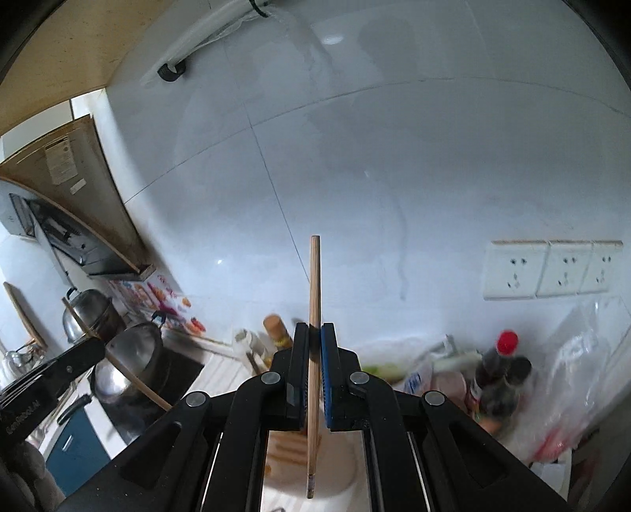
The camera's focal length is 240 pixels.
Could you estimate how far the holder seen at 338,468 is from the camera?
About 262 millimetres.
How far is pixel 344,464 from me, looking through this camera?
It's 279 millimetres away.
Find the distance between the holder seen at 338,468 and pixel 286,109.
Just about 475 millimetres.
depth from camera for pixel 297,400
Looks like 70 millimetres.
